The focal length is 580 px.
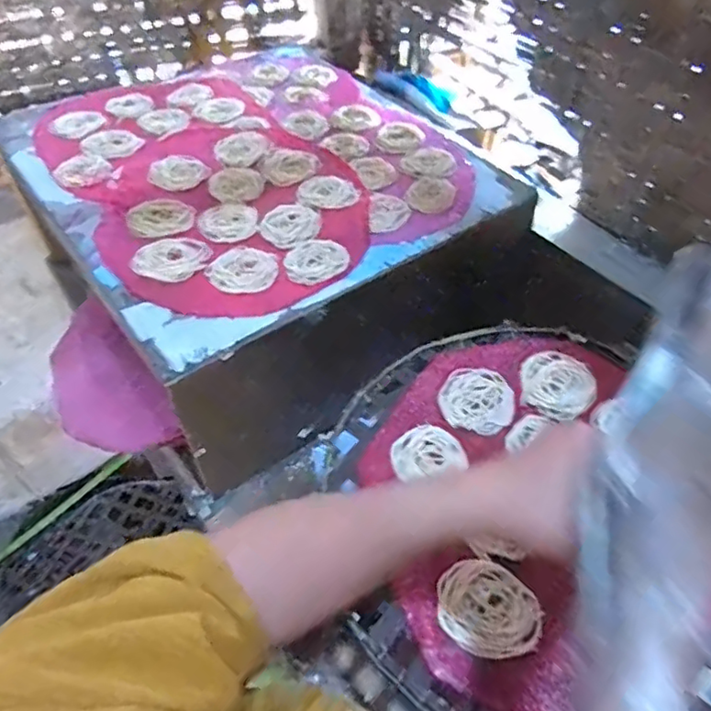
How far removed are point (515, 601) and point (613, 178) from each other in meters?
0.70

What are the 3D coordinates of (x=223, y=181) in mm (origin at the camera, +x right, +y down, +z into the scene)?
(-169, -227, 764)

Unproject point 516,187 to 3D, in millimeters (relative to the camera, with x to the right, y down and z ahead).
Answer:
(221, -230, 781)

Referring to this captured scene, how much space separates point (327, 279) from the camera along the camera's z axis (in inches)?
25.50

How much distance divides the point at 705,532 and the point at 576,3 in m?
0.83

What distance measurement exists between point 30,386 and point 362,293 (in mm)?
987

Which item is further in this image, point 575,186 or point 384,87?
point 384,87

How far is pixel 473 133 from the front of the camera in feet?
3.76

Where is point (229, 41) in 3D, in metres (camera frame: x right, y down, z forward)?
(-0.258, -0.652, 1.217)

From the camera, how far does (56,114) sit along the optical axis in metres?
0.88

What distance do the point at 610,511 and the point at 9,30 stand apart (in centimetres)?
123.9

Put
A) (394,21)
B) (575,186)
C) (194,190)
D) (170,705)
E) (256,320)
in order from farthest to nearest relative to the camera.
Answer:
(394,21)
(575,186)
(194,190)
(256,320)
(170,705)

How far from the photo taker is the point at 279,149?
80.4 cm

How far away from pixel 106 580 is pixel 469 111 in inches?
44.66

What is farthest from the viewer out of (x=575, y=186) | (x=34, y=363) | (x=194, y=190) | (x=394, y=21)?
(x=34, y=363)

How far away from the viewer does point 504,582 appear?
0.45m

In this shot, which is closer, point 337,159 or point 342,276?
point 342,276

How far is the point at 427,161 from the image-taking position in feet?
2.63

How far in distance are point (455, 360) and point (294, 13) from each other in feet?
3.32

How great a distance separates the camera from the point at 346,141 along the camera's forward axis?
32.71 inches

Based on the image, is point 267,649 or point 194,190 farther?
point 194,190

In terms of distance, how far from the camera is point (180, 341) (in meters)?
0.59

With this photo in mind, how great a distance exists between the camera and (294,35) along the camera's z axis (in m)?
1.27
